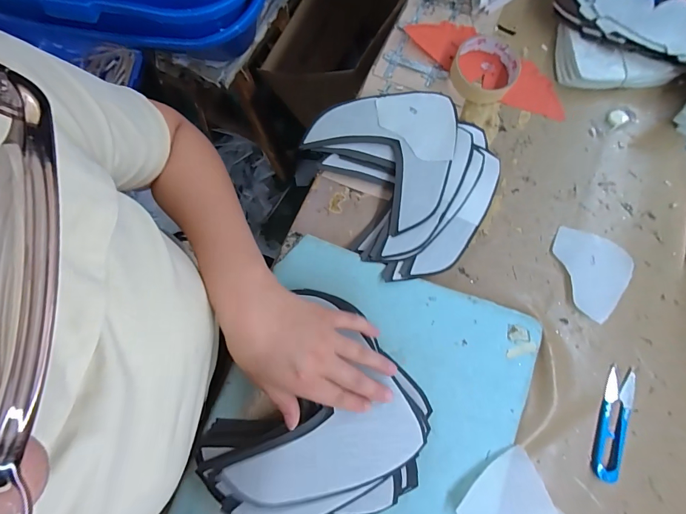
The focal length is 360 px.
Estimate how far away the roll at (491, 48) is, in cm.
46.1
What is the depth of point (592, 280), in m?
0.42
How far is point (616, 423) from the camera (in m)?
0.38
